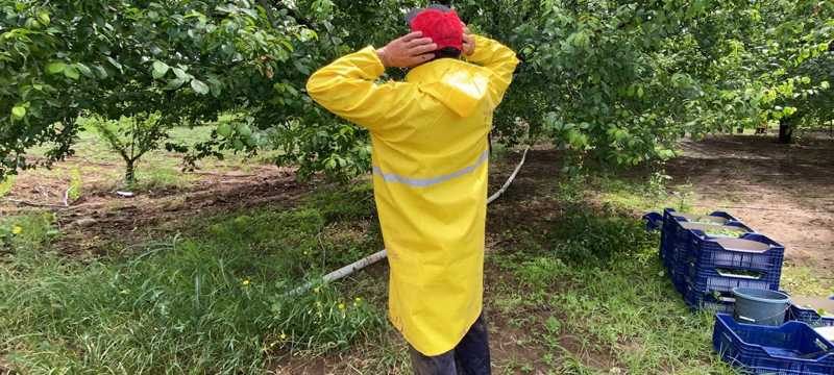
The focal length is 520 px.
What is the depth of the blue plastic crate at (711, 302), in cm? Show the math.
Endpoints: (683, 299), (733, 301)
Real size: about 33.9 cm
Size in the image = sqrt((733 - 683)^2 + (301 - 299)^2) = 50 px
Depth = focal length * real size / size in the image = 520 * 33.9 / 50 = 352.6 cm
